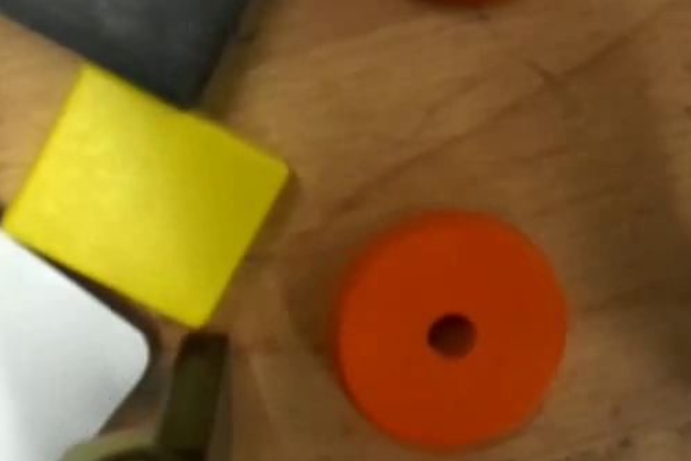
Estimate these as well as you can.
### If the photo were cut along a vertical line running between the orange disc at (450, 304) and the square yellow block at (147, 196), which piece would hold the square yellow block at (147, 196), the left or right one?
left

### A sideways reach starts at the orange disc and ends at the square yellow block at (147, 196). Which image direction is that, left or right?
left

